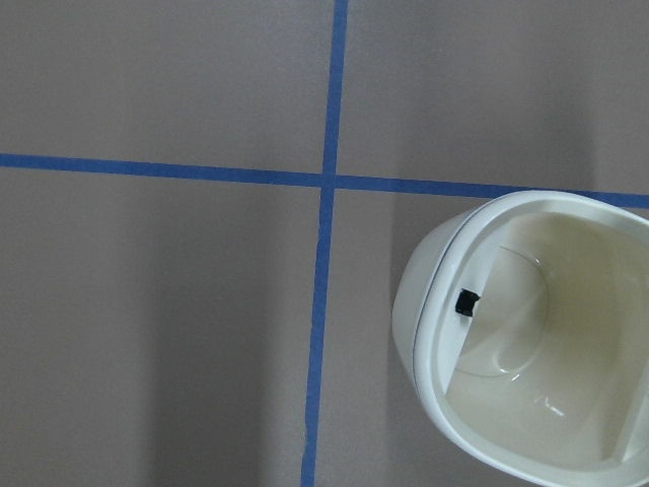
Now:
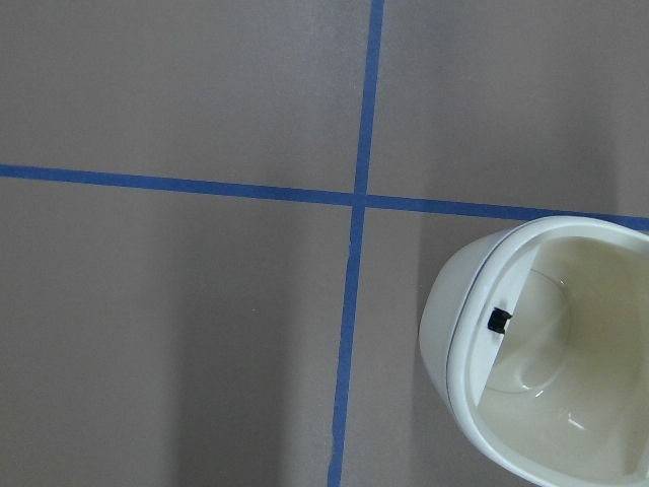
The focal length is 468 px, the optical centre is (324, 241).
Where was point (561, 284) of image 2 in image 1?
[537, 263]
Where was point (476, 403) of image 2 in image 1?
[444, 390]
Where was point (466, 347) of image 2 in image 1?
[433, 331]
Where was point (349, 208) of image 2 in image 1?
[318, 189]
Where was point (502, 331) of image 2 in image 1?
[470, 314]
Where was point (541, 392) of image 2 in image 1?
[517, 375]
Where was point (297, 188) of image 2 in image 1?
[263, 169]
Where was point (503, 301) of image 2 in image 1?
[471, 282]
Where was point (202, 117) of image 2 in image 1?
[160, 95]
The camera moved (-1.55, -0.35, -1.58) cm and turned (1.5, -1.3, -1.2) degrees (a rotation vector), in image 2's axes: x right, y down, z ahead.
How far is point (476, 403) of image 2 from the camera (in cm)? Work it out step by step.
Same point in image 1: (444, 390)
Lens distortion: small
With the camera's turn undone = (444, 390) rotated by (-1.5, 1.3, 1.2) degrees = (453, 407)
Parallax in x = 453 - 476 = -23 px
Pixels from centre = 453 - 324 = 129 px
Depth = (focal length × move right - pixels from centre × move ahead) / parallax = (468 × (-1.55) - 129 × (-1.58)) / (-23) = (-725.4 - (-203.82)) / (-23) = -521.58 / (-23) = 22.7 cm
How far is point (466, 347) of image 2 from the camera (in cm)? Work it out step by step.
Same point in image 1: (433, 331)
Lens distortion: small
With the camera's turn undone = (433, 331) rotated by (-1.5, 1.3, 1.2) degrees = (443, 347)
Parallax in x = 443 - 466 = -23 px
Pixels from centre = 443 - 324 = 119 px
Depth = (focal length × move right - pixels from centre × move ahead) / parallax = (468 × (-1.55) - 119 × (-1.58)) / (-23) = (-725.4 - (-188.02)) / (-23) = -537.38 / (-23) = 23.4 cm
